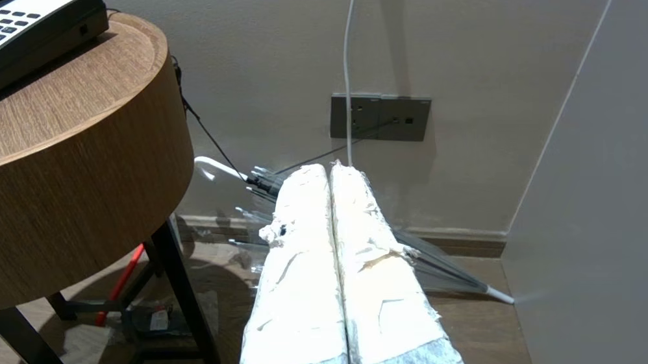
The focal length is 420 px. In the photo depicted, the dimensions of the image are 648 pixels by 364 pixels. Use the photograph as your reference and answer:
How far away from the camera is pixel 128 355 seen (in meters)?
0.795

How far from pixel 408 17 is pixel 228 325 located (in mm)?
674

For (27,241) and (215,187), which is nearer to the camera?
(27,241)

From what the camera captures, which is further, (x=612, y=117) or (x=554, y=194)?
(x=554, y=194)

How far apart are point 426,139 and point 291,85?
277 millimetres

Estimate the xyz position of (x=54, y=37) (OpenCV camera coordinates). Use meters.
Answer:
(-0.295, -0.159, 0.439)

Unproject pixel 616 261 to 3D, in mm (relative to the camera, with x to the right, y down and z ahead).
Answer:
(392, 108, 579)

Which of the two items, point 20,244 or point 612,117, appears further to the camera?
point 612,117

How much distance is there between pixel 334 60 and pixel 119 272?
0.684m

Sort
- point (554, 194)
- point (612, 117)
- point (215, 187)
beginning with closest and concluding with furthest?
point (612, 117)
point (554, 194)
point (215, 187)

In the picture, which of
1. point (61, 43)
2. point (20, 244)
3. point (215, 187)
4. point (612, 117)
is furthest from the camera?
point (215, 187)

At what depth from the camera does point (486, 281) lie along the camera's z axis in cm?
96.1

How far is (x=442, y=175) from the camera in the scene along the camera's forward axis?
2.849 feet

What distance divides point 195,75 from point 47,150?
45.1 cm

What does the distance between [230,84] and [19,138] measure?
44.3cm

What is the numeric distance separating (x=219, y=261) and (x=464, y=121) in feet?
2.057

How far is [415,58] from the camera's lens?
2.308 ft

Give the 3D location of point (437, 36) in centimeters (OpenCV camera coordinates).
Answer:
(17.7, -22.7, 67.8)

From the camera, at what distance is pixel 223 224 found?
100.1 centimetres

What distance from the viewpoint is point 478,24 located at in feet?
2.181

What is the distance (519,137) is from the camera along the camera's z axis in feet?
2.616

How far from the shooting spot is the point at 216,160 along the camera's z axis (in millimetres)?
866

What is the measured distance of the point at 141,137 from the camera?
1.319ft
